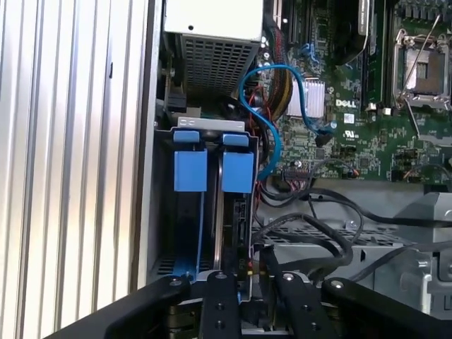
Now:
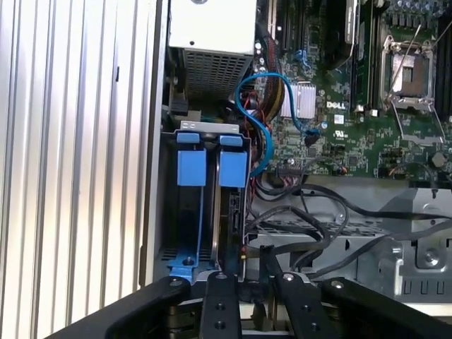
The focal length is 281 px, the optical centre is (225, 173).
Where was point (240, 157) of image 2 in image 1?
[246, 158]
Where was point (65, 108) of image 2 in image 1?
[54, 106]
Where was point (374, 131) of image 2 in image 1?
[387, 131]
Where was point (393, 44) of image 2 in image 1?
[406, 38]
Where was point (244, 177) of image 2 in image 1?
[250, 181]
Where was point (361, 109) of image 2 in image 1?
[374, 107]
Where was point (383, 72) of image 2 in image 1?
[395, 68]
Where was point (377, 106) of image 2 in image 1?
[390, 104]
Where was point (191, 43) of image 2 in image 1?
[190, 28]
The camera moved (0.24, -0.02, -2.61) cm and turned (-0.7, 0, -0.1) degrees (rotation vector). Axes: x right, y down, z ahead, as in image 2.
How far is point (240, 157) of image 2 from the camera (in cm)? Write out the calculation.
Match in image 1: (246, 158)
Lens distortion: small
Corrected for the turn = (246, 158) rotated by (0.7, 0, 0.1) degrees = (246, 155)
Disparity in x = 246 - 240 = 6 px, too small to triangulate
Depth by eye ≈ 21.1 cm
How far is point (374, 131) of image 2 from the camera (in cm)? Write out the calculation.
Match in image 1: (387, 131)
Lens distortion: small
Corrected for the turn = (387, 131) rotated by (0.7, 0, 0.1) degrees = (387, 128)
Disparity in x = 387 - 374 = 13 px
Pixels from centre = 387 - 225 = 162 px
Depth = (focal length × move right - pixels from centre × move ahead) / disparity = (281 × 0.24 - 162 × (-2.61)) / 13 = (67.44 - (-422.82)) / 13 = 490.26 / 13 = 37.7 cm
